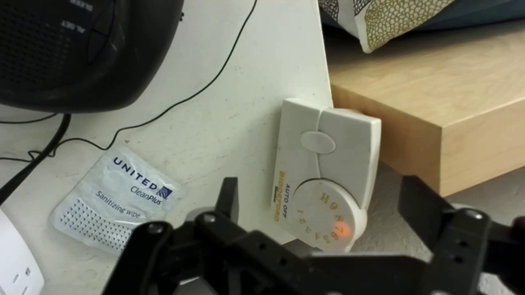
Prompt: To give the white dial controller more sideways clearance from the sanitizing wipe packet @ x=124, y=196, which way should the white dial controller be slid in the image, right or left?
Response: right

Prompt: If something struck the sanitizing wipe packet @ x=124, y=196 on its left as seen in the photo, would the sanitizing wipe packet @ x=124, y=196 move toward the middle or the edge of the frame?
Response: the middle

